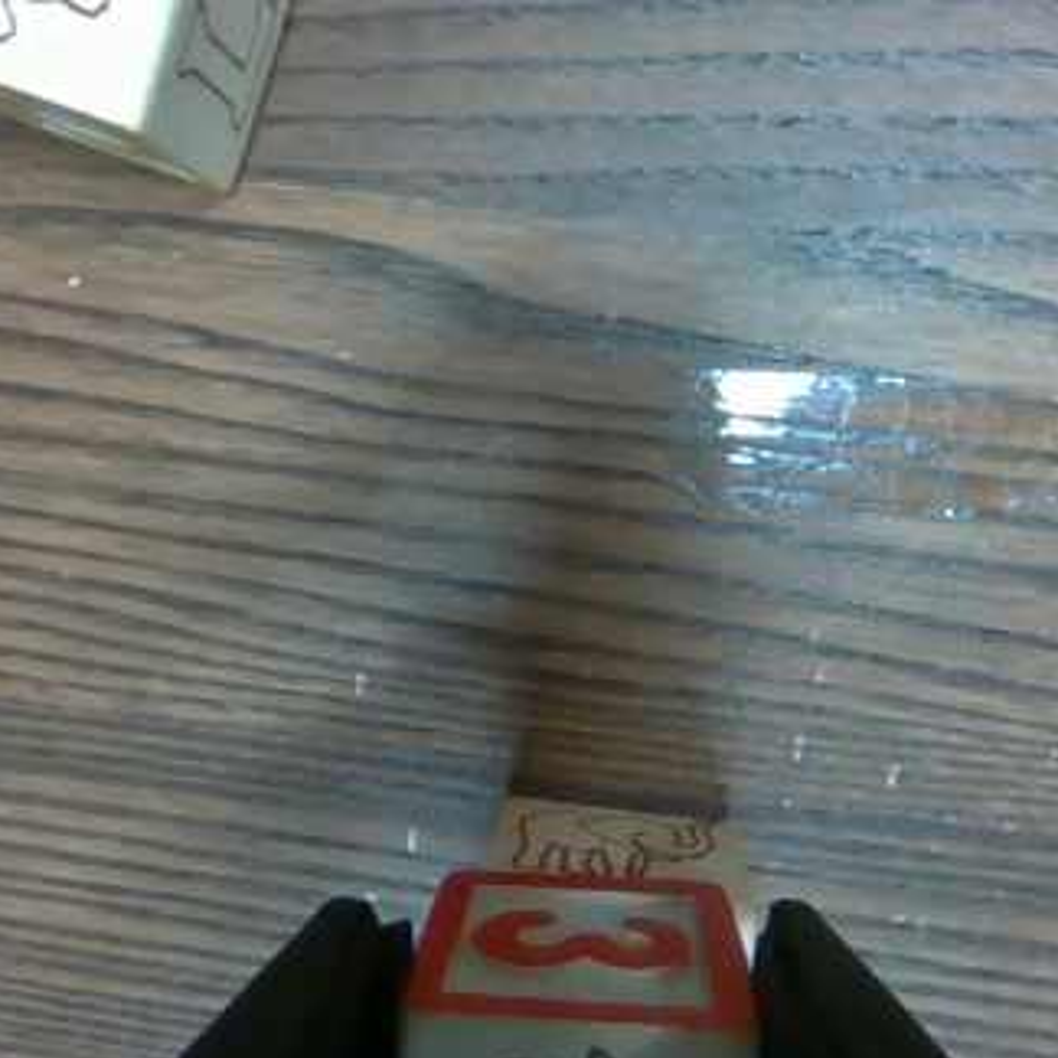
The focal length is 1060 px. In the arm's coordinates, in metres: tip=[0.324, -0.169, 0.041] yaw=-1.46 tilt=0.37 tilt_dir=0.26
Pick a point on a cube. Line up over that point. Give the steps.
Cube: at (579, 1007)
Going straight down, the gripper lands at: (531, 965)
Gap right in the picture ≈ 0.004 m
Gap up in the picture ≈ 0.003 m
Picture right, in the arm's axes = (cos(yaw), sin(yaw)) = (cos(-1.46), sin(-1.46)) = (0.111, -0.994)
Picture up, in the arm's axes = (-sin(yaw), cos(yaw)) = (0.994, 0.111)
Move = gap right · picture right + gap up · picture up = 0.004 · (0.111, -0.994) + 0.003 · (0.994, 0.111) = (0.003, -0.004) m
New position = tip + move = (0.324, -0.169) + (0.003, -0.004) = (0.327, -0.173) m
Length of the move = √(0.003² + (-0.004)²) = 0.005 m
Lined up before the move (within 0.02 m)? 0.005 < 0.02, so yes
